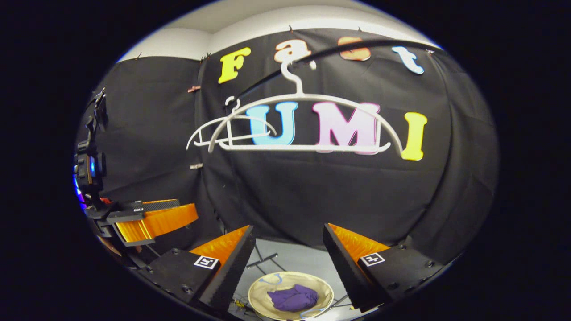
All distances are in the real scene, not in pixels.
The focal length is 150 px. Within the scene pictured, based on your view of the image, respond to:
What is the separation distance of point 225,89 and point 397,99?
990 millimetres

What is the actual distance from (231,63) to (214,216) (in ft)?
4.334

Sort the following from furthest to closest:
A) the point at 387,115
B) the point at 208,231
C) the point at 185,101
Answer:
the point at 208,231
the point at 185,101
the point at 387,115

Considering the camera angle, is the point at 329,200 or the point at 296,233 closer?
the point at 329,200

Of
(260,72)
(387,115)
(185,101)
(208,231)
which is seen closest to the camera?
(387,115)

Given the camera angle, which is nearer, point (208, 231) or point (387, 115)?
point (387, 115)

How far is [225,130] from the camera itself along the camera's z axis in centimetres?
84.2

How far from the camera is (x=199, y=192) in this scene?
922mm

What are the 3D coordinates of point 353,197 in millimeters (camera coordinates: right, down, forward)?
(354, 202, 691)

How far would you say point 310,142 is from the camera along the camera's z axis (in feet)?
2.236

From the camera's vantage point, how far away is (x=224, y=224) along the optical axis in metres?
1.006

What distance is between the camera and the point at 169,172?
0.717m

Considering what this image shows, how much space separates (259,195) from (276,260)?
523 millimetres

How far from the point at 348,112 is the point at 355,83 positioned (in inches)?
7.25

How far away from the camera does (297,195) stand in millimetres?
790

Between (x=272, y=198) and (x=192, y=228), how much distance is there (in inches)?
28.64

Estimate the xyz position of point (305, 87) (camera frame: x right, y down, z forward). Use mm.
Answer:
(92, -428, 613)

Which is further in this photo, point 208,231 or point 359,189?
point 208,231

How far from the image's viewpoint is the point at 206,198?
97.2 centimetres

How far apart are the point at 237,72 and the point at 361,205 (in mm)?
1154

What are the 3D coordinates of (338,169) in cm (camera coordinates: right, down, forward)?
(25.8, 3.2, 67.8)

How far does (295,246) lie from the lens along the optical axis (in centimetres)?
87.8

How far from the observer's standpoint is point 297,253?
0.798 m
